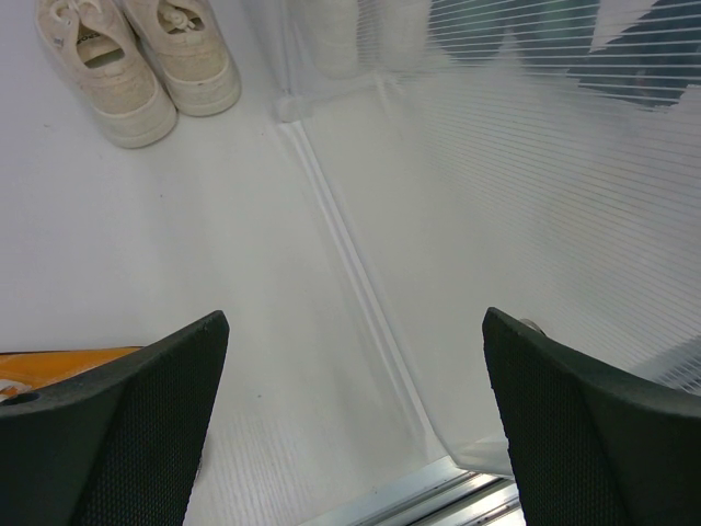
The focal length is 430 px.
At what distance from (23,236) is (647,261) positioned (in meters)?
0.645

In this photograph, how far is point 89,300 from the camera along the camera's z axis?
1.324 feet

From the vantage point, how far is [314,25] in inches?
16.27

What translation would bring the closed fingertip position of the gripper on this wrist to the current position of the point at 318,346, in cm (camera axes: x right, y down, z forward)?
(-3.4, 5.7, 25.1)

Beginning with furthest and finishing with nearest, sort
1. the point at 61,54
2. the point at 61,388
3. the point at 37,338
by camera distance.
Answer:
the point at 61,54
the point at 37,338
the point at 61,388

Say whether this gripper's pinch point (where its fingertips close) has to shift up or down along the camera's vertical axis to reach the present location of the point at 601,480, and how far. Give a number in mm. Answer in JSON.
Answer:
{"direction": "down", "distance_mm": 20}

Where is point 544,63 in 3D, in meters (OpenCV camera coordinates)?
(0.240, -0.258, 0.543)

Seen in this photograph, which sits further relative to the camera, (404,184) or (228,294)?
(404,184)

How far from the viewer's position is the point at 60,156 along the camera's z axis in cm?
46.1

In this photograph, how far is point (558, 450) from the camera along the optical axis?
93 millimetres

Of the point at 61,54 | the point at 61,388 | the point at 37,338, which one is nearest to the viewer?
the point at 61,388

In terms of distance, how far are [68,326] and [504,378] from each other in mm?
410

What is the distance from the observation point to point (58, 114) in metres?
0.481

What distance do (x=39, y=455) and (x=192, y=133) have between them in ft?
1.565

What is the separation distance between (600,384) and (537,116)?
514 mm

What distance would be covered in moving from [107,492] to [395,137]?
46.8 cm

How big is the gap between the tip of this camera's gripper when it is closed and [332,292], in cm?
27.3

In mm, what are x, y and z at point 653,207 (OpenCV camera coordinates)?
(336, -65, 481)

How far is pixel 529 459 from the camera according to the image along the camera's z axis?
10.8 cm

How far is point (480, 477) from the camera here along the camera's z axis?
0.367 m

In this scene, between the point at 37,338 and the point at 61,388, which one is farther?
the point at 37,338

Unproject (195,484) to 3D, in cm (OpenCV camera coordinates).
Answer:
(-13.3, 18.1, 35.0)

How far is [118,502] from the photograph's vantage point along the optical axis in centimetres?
8.2

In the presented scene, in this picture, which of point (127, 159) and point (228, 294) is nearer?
point (228, 294)

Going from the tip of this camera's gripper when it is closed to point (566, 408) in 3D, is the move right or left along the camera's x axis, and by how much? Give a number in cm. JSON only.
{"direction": "right", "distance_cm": 4.5}

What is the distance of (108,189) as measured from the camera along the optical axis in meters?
0.450

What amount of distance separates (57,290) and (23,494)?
0.417 meters
